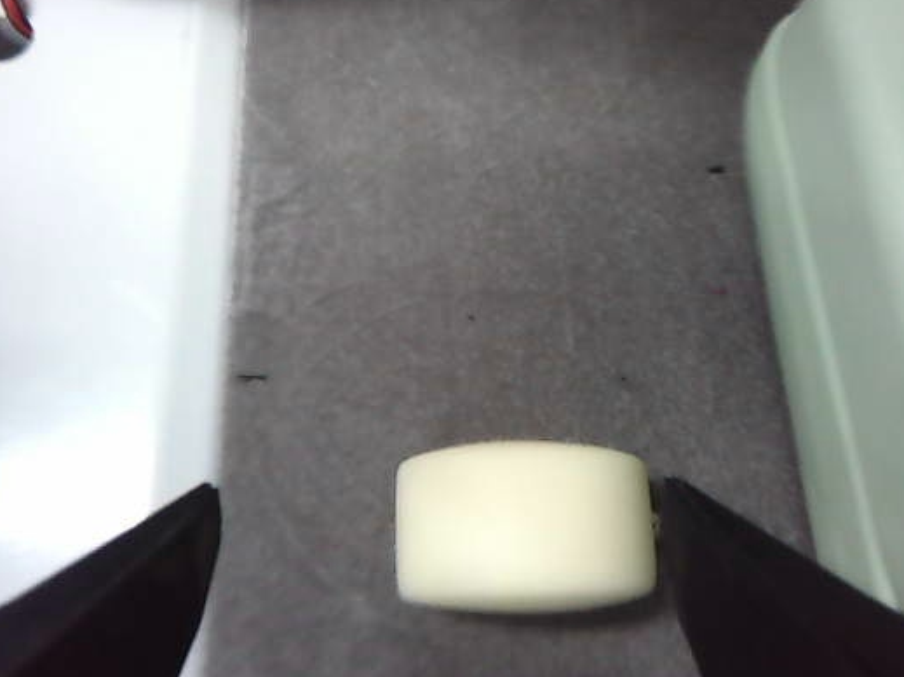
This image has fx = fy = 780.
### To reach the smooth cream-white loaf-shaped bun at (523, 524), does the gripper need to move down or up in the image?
down

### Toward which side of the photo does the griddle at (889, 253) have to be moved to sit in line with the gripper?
left

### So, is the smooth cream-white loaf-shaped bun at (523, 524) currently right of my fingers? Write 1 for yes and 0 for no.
1

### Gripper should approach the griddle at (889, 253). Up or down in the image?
up

